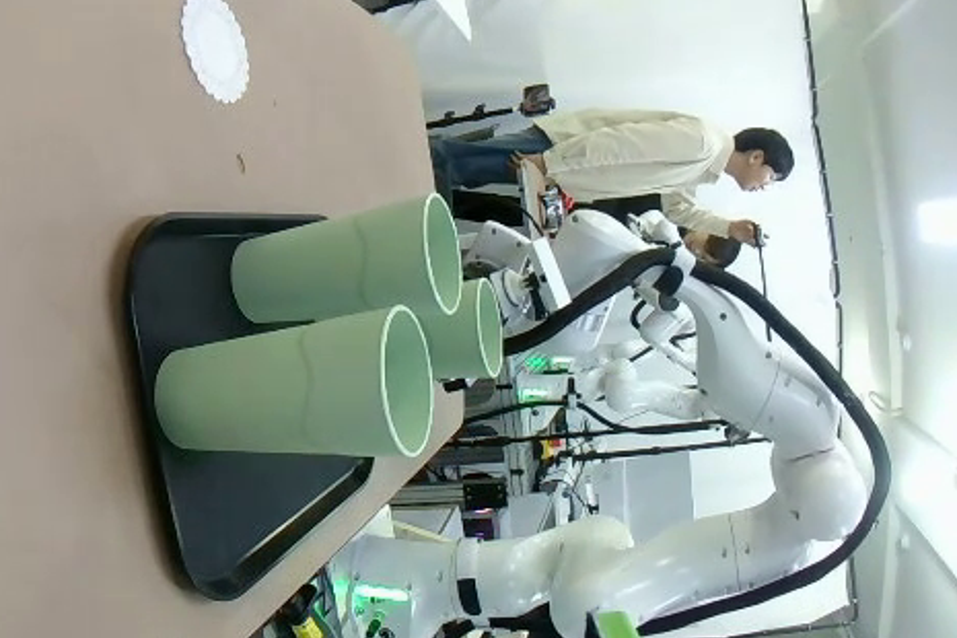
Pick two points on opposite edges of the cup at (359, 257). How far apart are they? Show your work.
Real size ≈ 16.0 cm
Edges: (234, 264), (458, 253)
Size in the image = sqrt((458 - 234)^2 + (264 - 253)^2) = 224 px
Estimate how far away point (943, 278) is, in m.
3.27
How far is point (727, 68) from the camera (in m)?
3.47
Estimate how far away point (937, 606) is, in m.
3.30
